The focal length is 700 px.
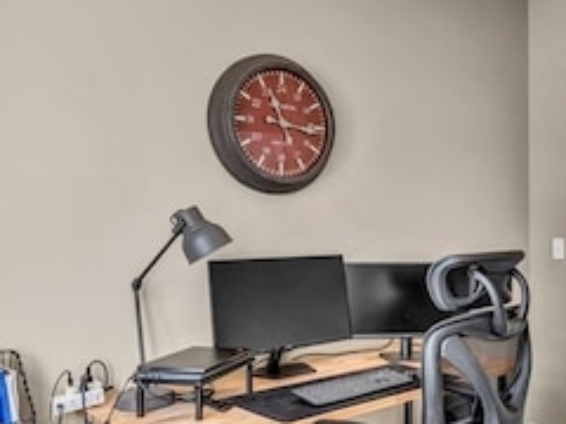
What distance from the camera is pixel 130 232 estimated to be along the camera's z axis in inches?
104

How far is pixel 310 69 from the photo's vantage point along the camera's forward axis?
10.1ft

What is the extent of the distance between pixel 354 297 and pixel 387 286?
0.15 m

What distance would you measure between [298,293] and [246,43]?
3.33 feet

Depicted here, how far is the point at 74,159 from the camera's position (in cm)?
255

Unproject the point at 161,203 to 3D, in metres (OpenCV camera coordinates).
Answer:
(-0.40, -0.03, 2.69)

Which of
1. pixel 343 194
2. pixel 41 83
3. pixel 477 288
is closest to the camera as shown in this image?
pixel 477 288

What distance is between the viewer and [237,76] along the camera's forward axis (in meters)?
2.83

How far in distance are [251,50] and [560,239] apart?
2.03 metres

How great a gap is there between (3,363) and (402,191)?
5.89 ft

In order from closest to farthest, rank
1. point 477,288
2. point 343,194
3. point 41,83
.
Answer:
1. point 477,288
2. point 41,83
3. point 343,194

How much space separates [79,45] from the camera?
2578mm

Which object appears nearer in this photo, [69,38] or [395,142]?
[69,38]

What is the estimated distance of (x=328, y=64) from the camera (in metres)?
3.13

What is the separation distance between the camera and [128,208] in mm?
2635

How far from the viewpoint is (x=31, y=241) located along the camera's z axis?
8.11 ft

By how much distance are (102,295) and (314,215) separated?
0.91 meters

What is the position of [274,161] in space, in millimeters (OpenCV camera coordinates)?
(-11, -202, 2918)

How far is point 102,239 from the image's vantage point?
8.48ft

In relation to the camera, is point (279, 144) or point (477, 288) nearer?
point (477, 288)

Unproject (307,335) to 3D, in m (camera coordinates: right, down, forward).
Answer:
(0.11, 0.47, 2.67)

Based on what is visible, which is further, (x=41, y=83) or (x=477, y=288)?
(x=41, y=83)

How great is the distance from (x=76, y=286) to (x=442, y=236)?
1.75m
